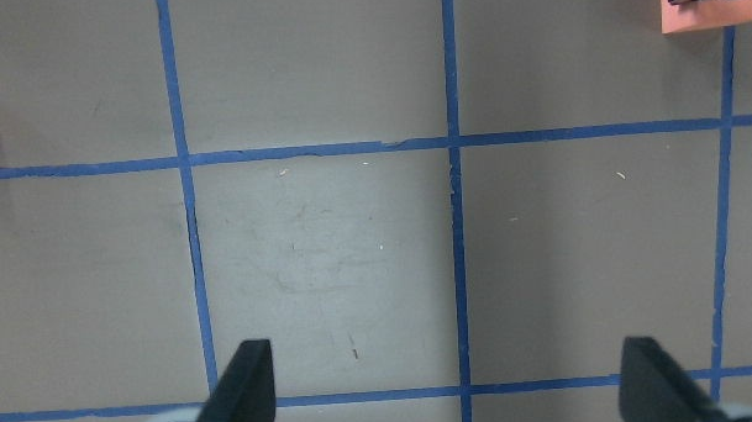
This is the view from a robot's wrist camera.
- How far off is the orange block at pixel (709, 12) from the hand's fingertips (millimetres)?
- Roughly 394 millimetres.
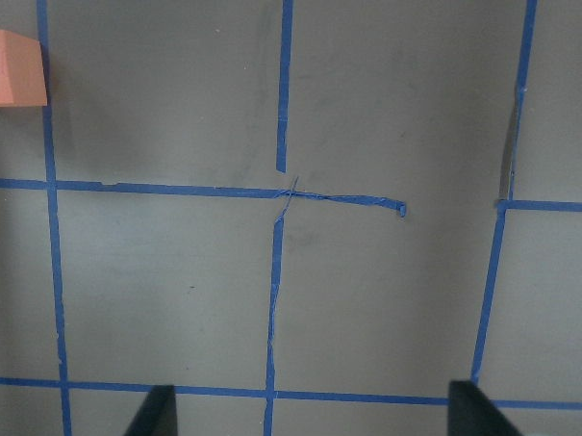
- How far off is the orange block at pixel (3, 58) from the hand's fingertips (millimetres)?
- Roughly 405 millimetres.
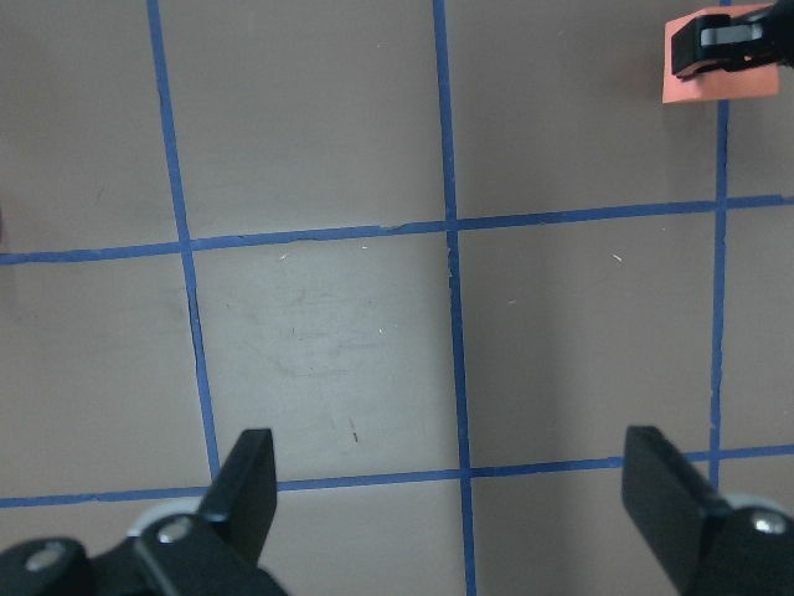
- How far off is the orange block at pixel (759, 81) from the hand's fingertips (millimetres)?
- Roughly 426 millimetres.
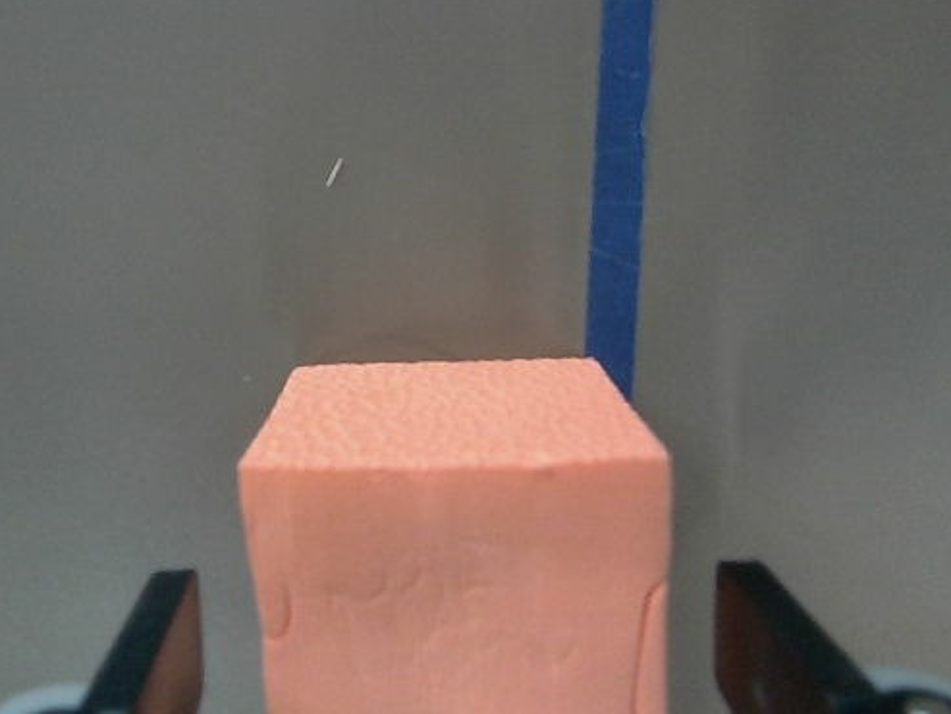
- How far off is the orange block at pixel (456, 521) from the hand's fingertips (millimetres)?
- Roughly 46 millimetres.
